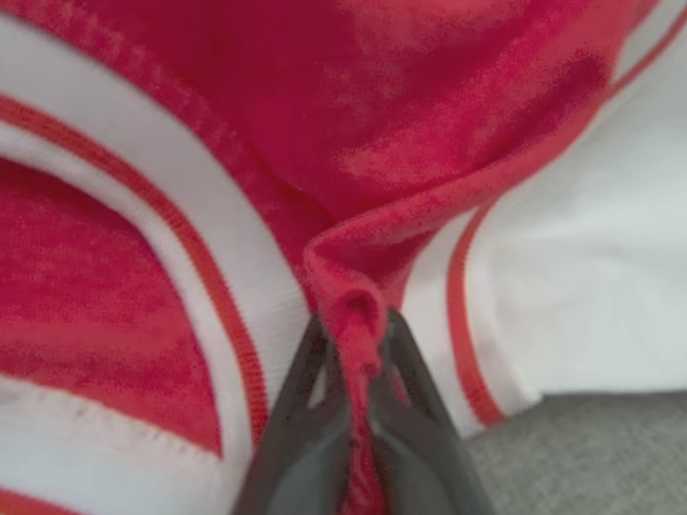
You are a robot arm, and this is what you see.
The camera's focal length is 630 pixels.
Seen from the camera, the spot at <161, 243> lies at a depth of 9.7 cm.
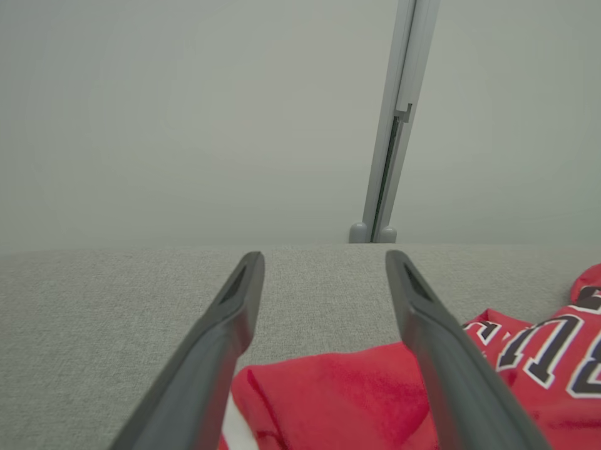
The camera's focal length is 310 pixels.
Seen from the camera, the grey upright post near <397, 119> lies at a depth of 61.1 cm.
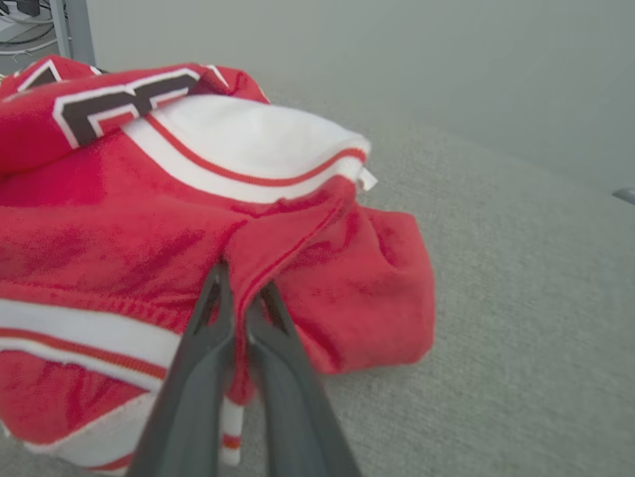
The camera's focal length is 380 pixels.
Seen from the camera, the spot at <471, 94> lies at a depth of 59.9 cm.
